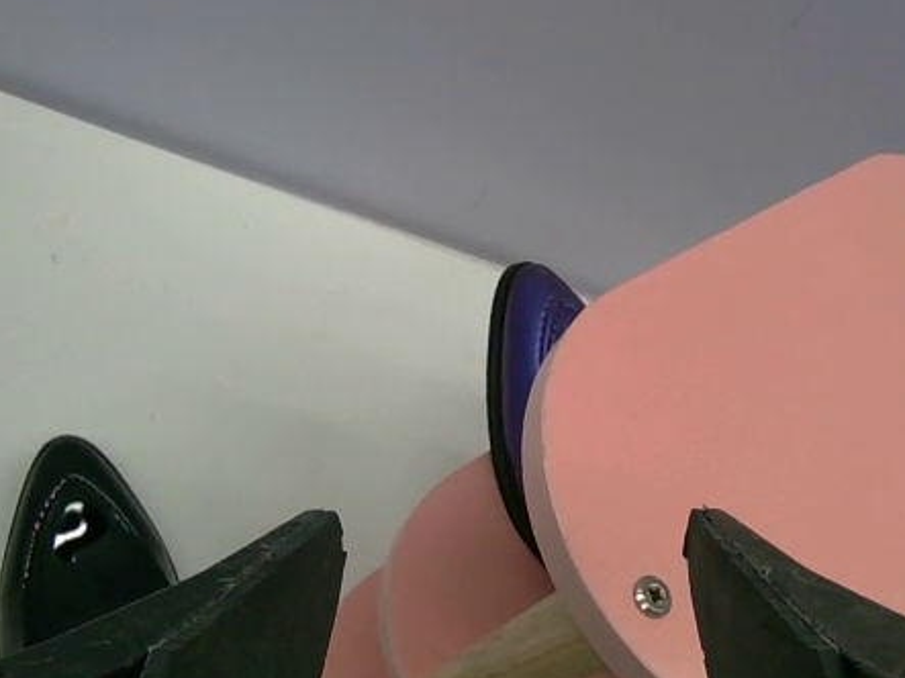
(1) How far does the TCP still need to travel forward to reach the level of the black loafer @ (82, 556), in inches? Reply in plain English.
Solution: The approach depth from the fingertips to the black loafer @ (82, 556) is about 5.8 in.
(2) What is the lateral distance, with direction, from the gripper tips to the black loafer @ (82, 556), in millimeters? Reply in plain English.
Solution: The left-right offset of the black loafer @ (82, 556) with respect to the end effector is 254 mm to the left.
